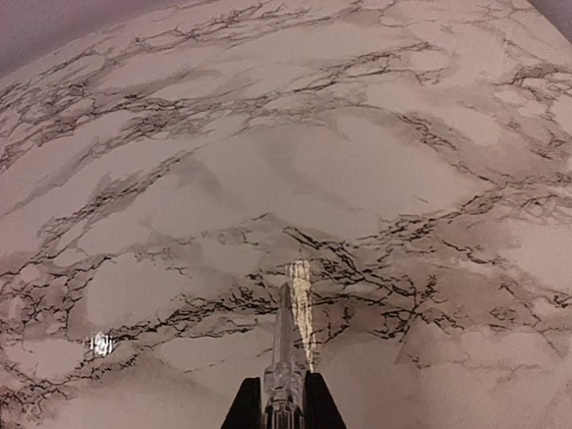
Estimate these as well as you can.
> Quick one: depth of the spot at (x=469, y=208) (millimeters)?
162
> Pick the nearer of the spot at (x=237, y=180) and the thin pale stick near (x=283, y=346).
thin pale stick near (x=283, y=346)
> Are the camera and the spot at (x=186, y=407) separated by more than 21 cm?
nope
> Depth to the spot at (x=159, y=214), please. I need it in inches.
7.4
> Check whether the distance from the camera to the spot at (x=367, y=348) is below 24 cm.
yep
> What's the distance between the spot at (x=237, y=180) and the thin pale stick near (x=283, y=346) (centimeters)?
10.7
